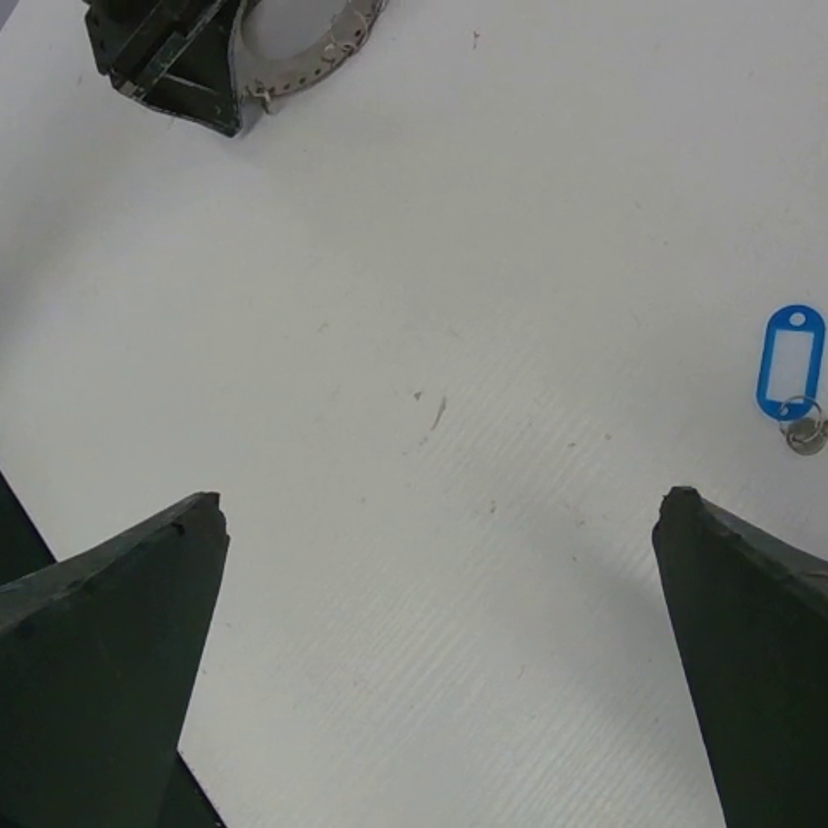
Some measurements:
State the lateral offset of the blue tag with respect to the gripper tips. Tell me briefly.
14.6 centimetres right to line up with the blue tag.
What's the forward offset of the blue tag from the fingertips along the tool axis? Answer in a sentence.
It's 14.3 centimetres.
